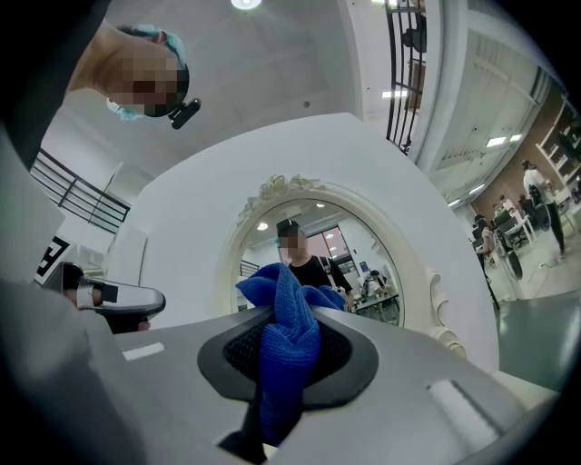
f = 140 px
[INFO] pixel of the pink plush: can't see any pink plush
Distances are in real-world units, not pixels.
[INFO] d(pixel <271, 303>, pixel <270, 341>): 3.4cm
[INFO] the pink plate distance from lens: not in view
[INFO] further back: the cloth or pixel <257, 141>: pixel <257, 141>
